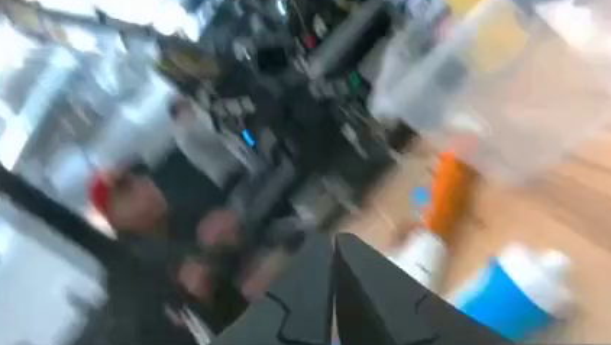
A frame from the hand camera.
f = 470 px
Estimate the camera's range to point (31, 121). (in centimetres) Digits only.
Answer: 396
How far off is point (6, 176) from whoever took this picture? (in centimetres) Digits only.
Answer: 73
How far from the camera would you say point (35, 64) is? (in centimetres) Digits only.
Answer: 392
Let me know the depth of point (452, 296). (in centimetres) Digits only.
Answer: 42
closer to camera: point (553, 316) or point (297, 58)?
Answer: point (553, 316)
Estimate how far point (452, 296) lies from point (588, 112) in the physical scene. (in centimetres) Digits only.
Answer: 19
